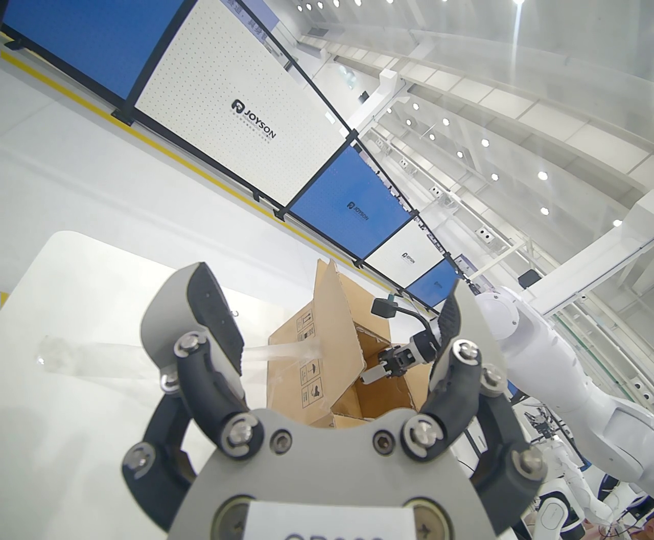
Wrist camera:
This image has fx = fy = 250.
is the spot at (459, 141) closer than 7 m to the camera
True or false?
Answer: false
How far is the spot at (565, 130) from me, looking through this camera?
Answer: 6.17 m
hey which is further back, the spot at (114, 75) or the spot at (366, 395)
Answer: the spot at (114, 75)
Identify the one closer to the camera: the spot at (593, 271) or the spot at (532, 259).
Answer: the spot at (593, 271)
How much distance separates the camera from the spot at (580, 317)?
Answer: 7.38 m
